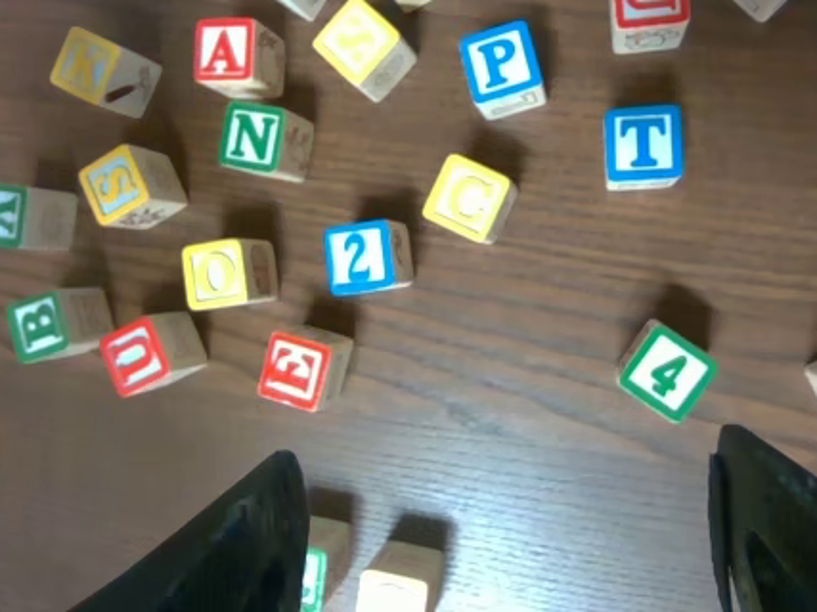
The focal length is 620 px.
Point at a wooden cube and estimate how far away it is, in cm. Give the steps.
Pixel: (100, 69)
Opposite edges: (93, 102), (118, 46)
Size in the image = sqrt((118 - 93)^2 + (102 - 46)^2) = 61 px
True size: about 2.9 cm
Distance = focal length * true size / size in the image = 620 * 2.9 / 61 = 29.5 cm
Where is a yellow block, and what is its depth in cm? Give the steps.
Pixel: (358, 37)
Opposite edges: (334, 64), (379, 15)
Size in the image = sqrt((379 - 334)^2 + (64 - 15)^2) = 67 px
True size: about 2.9 cm
Distance = focal length * true size / size in the image = 620 * 2.9 / 67 = 26.8 cm
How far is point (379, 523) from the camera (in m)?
0.299
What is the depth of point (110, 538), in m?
0.324
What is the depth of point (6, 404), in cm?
33.5
